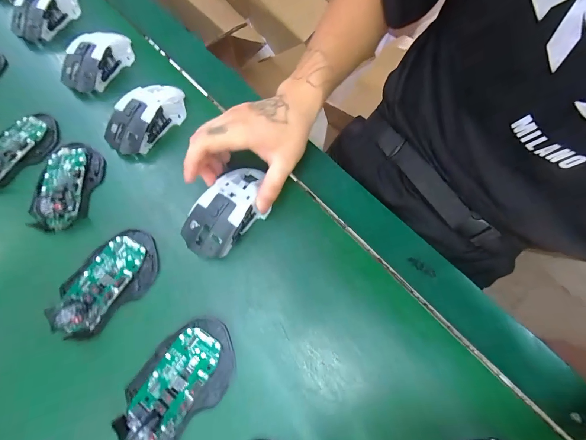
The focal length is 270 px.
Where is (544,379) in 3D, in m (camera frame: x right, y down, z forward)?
(0.230, 0.146, 0.246)

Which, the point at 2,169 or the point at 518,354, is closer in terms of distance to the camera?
the point at 518,354

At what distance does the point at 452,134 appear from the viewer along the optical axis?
10.01 inches

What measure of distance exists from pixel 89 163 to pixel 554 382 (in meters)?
0.538

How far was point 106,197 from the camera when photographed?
0.322m

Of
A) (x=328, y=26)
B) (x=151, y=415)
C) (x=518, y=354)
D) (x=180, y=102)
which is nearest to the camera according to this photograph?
(x=151, y=415)

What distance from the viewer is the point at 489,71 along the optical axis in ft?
0.667

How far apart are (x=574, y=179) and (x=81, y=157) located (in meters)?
0.488

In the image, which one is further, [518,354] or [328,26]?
[328,26]

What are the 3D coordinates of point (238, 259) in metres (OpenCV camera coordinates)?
(-0.060, 0.043, 0.292)

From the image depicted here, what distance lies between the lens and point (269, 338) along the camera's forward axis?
258 millimetres

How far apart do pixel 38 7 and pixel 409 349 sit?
66.7 centimetres

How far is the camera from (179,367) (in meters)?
0.243

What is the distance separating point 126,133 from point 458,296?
0.411 m

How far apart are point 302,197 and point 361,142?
11.9 centimetres

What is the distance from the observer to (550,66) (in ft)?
0.564

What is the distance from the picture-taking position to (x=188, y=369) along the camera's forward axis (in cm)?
24.3

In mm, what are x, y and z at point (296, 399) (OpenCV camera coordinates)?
(3, 160, 239)

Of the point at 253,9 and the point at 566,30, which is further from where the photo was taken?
the point at 253,9

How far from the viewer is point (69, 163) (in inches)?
12.65

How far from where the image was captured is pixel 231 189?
28.4 cm

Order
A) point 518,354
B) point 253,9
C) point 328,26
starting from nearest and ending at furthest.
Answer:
point 518,354 < point 328,26 < point 253,9

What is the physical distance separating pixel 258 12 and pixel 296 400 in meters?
1.639
